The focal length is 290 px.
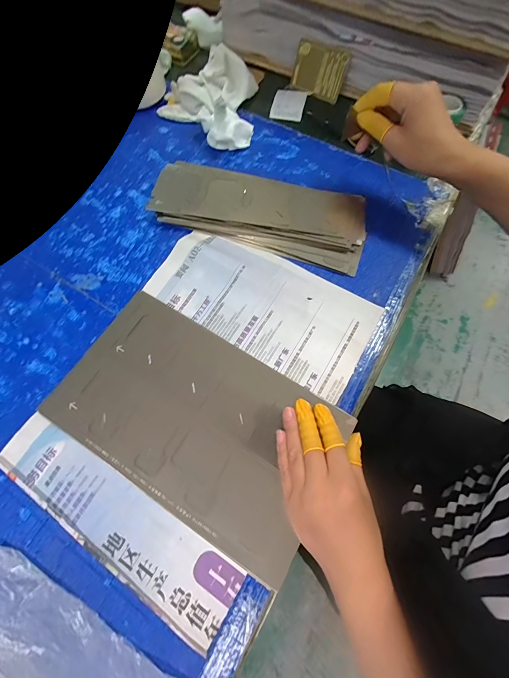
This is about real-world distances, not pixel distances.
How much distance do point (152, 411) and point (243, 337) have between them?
130 mm

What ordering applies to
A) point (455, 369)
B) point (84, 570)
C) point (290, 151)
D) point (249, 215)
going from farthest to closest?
point (455, 369) → point (290, 151) → point (249, 215) → point (84, 570)

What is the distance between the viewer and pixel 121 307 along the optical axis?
36.0cm

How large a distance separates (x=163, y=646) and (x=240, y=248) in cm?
40.7

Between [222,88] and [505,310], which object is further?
[505,310]

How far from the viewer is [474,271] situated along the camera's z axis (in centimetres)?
119.6

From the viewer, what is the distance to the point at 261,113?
475 millimetres

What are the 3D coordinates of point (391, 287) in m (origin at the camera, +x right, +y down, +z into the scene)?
(0.174, -0.066, 0.363)

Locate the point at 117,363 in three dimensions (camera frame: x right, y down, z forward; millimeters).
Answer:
(-159, 28, 333)

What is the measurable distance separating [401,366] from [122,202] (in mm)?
1042

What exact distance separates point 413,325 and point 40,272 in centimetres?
119.1

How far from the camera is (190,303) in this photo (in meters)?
0.36

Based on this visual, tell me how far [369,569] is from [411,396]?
1.071 feet

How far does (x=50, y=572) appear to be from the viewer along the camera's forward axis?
26.3 centimetres

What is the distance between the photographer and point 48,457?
29.6cm

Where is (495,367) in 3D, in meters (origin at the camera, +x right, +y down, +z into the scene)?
(0.905, 0.108, 1.074)

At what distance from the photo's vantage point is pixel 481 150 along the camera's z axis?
30.7cm

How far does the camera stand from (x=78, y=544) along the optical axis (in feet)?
0.89

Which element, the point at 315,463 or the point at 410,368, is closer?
the point at 315,463

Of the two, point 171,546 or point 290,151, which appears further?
point 290,151

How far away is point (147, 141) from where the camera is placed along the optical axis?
1.488 feet

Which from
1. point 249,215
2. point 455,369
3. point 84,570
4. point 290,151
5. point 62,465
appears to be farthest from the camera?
point 455,369

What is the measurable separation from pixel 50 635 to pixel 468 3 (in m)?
0.78
